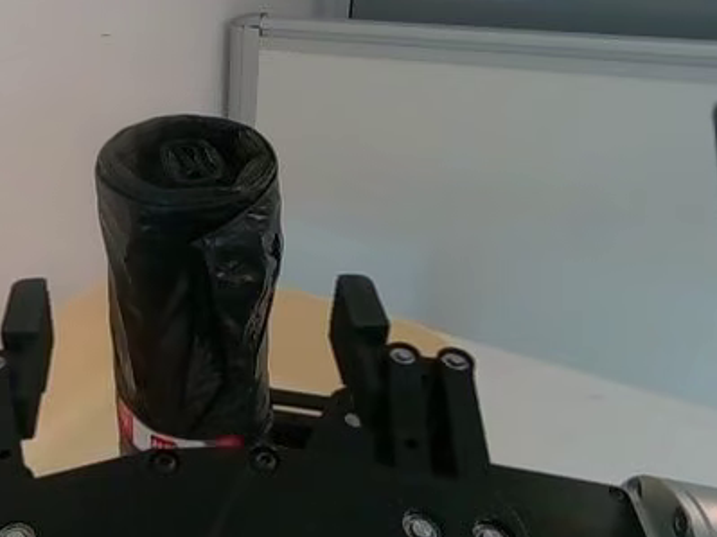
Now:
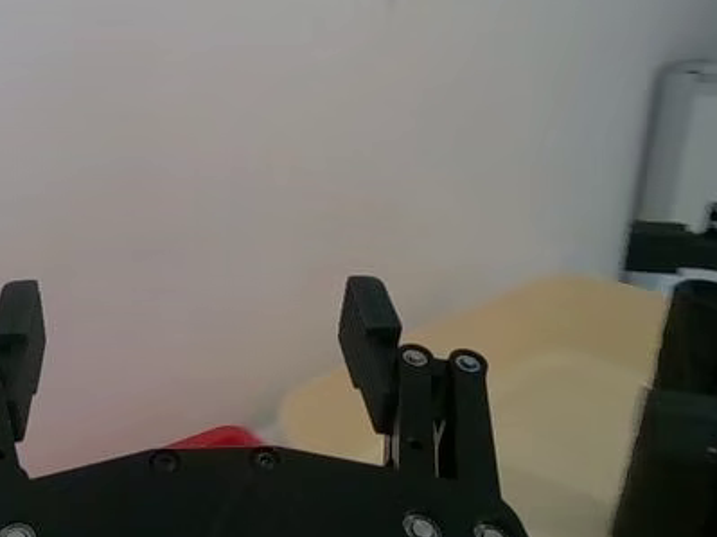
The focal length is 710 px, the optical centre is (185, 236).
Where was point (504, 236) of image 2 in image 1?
hidden
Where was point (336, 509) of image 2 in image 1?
on the gripper
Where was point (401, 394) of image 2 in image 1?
on the gripper
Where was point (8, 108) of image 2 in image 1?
out of view
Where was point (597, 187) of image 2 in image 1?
hidden
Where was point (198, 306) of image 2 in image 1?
out of view
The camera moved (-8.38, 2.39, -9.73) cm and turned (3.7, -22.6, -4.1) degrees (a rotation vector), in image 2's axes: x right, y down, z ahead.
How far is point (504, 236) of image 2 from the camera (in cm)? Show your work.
Match in image 1: hidden, so can't triangulate
Depth by eye ≈ 71.2 cm
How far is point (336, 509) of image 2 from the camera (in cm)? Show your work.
Match in image 1: it moves with the camera, so can't triangulate
Depth by eye ≈ 10.9 cm
